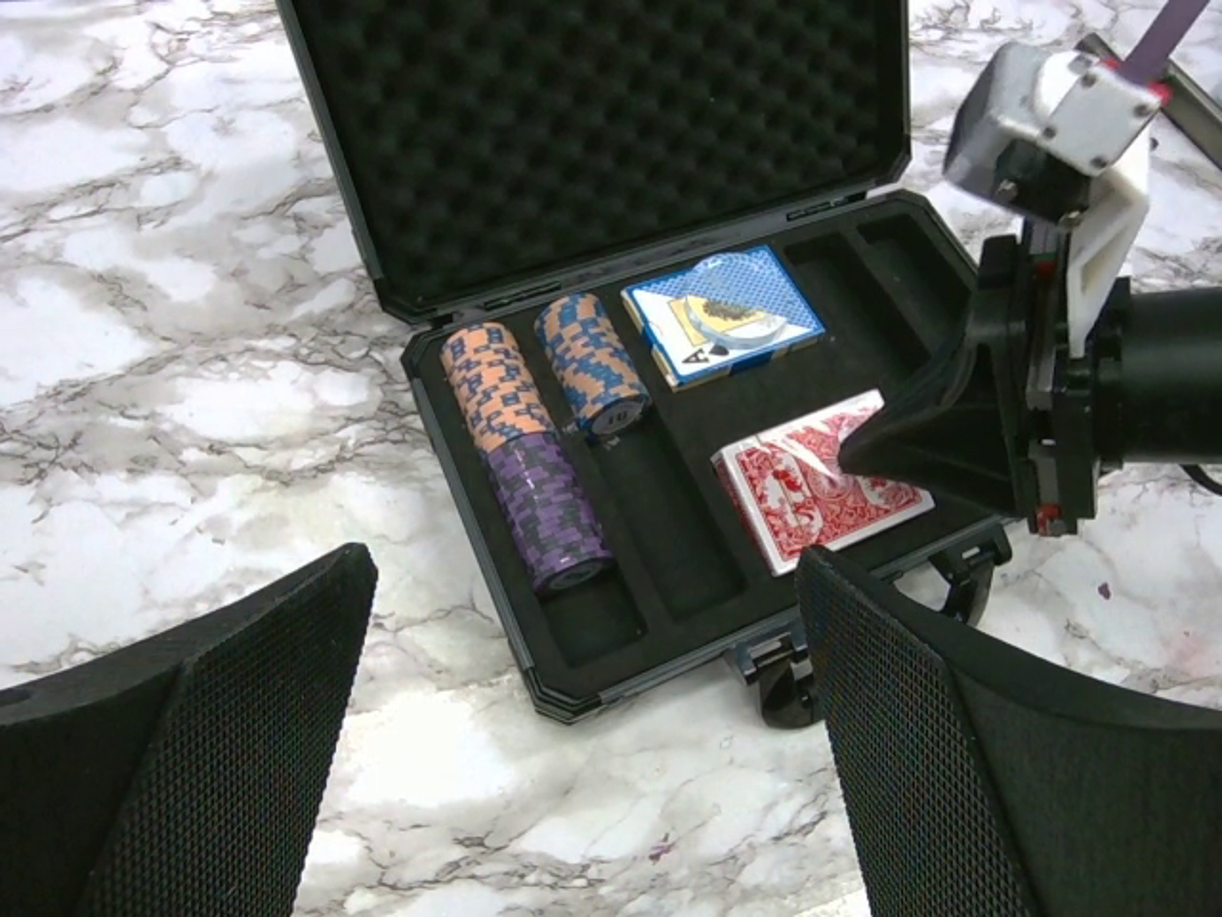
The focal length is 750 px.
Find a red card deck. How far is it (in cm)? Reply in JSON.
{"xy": [791, 491], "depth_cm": 36.0}
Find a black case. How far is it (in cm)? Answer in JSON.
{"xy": [531, 151], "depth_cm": 39.9}
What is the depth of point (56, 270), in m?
0.440
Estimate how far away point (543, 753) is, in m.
0.363
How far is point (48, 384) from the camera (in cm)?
41.1
